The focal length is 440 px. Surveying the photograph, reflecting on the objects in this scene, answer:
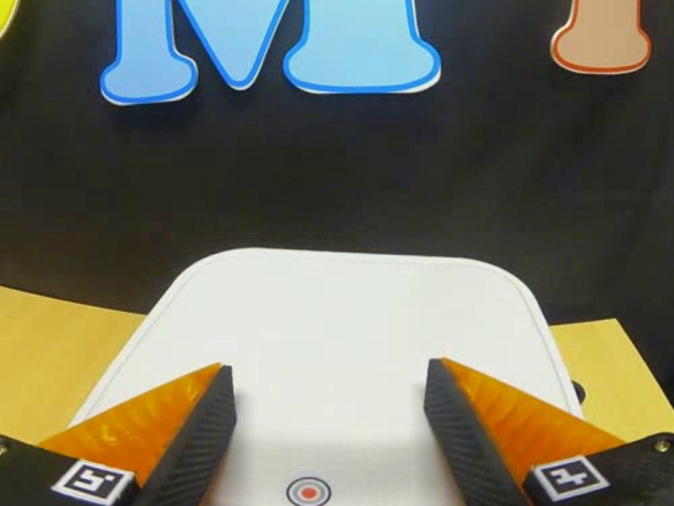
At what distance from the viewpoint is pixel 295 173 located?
16.96 inches

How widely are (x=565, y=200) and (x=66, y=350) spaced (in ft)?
2.234

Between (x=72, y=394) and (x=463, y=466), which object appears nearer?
(x=463, y=466)

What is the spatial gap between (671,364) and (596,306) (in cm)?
22.4

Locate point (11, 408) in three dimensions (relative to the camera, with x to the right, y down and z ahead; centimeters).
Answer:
(-38.8, 23.6, 38.6)

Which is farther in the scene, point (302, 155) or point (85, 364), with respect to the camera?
point (85, 364)

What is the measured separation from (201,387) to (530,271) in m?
0.494

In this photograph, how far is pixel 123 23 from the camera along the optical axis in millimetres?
335

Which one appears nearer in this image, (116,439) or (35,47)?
(116,439)

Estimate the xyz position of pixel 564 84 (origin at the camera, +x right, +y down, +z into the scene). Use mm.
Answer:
(243, -191, 379)

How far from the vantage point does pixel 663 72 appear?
363 mm

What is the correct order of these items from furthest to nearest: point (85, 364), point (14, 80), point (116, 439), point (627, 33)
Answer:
point (85, 364), point (14, 80), point (627, 33), point (116, 439)

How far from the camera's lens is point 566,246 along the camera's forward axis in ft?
1.665

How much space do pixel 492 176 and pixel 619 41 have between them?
0.231 metres

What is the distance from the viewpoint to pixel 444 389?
13.9cm

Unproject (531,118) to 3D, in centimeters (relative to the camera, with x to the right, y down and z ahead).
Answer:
(20.7, -15.4, 40.3)

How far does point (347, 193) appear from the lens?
445 mm

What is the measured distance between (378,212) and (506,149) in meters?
0.159

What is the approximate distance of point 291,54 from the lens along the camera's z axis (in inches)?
13.78

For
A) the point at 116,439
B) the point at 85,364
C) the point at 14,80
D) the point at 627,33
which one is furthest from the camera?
the point at 85,364

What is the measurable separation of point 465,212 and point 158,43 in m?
0.382

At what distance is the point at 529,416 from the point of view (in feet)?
0.362

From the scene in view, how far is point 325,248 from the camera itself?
48.7 centimetres
